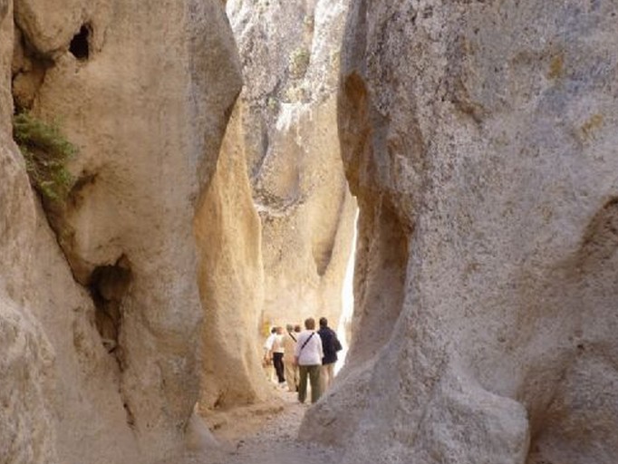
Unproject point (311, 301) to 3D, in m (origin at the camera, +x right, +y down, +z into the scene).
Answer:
(0.05, 1.71, 18.27)

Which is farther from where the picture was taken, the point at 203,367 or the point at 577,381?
the point at 203,367

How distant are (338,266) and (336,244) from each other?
581 mm

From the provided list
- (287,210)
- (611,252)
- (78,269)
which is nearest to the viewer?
(611,252)

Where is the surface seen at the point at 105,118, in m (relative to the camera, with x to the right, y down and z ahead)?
(-1.77, -0.99, 6.39)

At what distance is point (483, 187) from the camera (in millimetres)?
5101

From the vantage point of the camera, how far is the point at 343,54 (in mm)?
8302

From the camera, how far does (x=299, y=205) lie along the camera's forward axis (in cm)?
1873

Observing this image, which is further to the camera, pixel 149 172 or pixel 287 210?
pixel 287 210

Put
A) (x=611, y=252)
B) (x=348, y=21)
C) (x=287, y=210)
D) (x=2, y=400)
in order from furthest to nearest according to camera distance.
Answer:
1. (x=287, y=210)
2. (x=348, y=21)
3. (x=611, y=252)
4. (x=2, y=400)

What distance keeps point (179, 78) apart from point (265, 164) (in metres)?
12.4

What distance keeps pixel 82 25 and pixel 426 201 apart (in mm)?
3360

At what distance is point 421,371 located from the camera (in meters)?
4.89

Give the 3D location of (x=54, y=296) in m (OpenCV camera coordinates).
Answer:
(-2.06, 0.52, 5.86)

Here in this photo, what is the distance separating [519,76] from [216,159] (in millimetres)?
3506

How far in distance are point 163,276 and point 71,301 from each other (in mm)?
976

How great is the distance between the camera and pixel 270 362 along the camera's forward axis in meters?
13.6

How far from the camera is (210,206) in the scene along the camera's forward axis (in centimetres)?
961

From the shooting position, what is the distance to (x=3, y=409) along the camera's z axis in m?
3.02

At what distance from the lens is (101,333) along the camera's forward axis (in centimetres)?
673

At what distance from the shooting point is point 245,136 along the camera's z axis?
20350mm

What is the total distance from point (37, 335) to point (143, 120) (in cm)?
332
